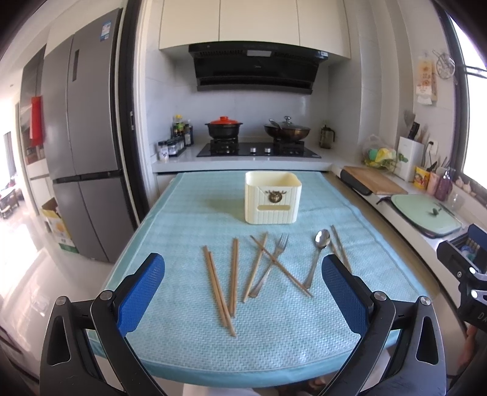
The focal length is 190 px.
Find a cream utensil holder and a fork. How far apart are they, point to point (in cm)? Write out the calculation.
Cream utensil holder: at (273, 194), depth ≈ 50.8 cm
Fork: at (283, 241), depth ≈ 47.4 cm
Gap across the image ≈ 12.5 cm
Depth gap = 50.8 − 47.4 = 3.4 cm
Distance = √(gap across the image² + depth gap²) = √(12.5² + 3.4²) = 13.0 cm
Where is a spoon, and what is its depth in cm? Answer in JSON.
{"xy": [322, 239], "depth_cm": 46.2}
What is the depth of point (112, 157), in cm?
84.9
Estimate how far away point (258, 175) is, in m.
0.608
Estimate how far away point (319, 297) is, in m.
0.322
